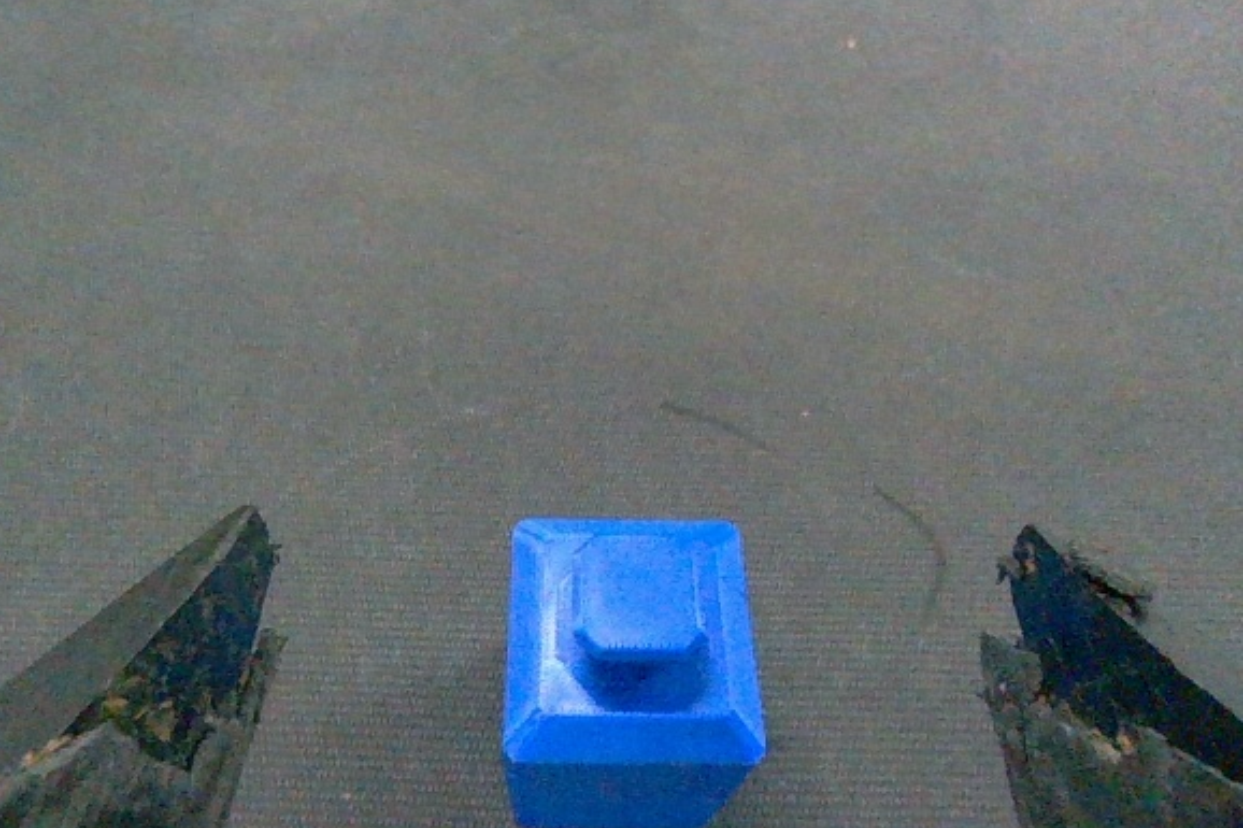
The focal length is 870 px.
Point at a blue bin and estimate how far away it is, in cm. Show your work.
Pixel: (633, 721)
Endpoints: (509, 675), (756, 678)
Size in pixels = sqrt((756 - 509)**2 + (678 - 675)**2) = 247 px
Actual size ~ 4.4 cm
Distance = focal length * actual size / size in pixels = 870 * 4.4 / 247 = 15.5 cm
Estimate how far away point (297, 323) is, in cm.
30.1
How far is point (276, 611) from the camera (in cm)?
23.5
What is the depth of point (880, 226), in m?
0.349
